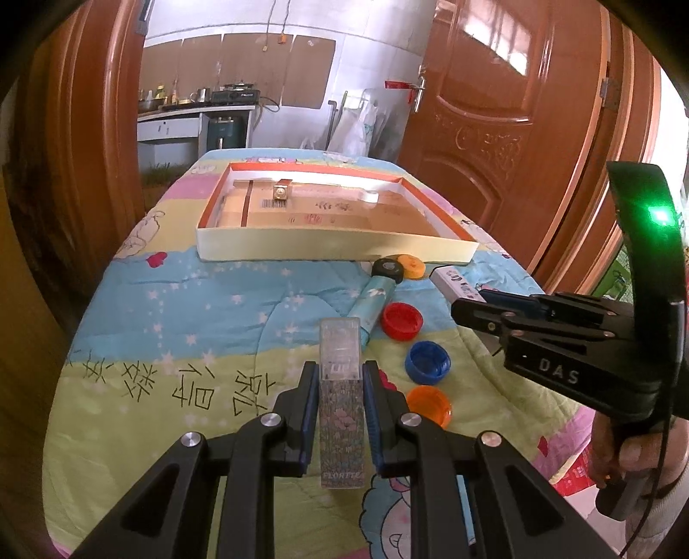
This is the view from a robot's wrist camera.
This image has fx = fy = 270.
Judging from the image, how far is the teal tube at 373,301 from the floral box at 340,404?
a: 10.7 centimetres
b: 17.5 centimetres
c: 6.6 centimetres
a
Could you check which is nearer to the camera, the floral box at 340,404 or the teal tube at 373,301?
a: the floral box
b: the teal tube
a
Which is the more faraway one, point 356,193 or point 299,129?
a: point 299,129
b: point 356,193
a
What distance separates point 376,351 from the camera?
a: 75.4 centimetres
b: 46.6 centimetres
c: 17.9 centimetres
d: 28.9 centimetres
c
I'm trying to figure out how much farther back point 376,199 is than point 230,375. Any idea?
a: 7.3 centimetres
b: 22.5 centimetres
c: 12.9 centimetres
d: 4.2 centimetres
b
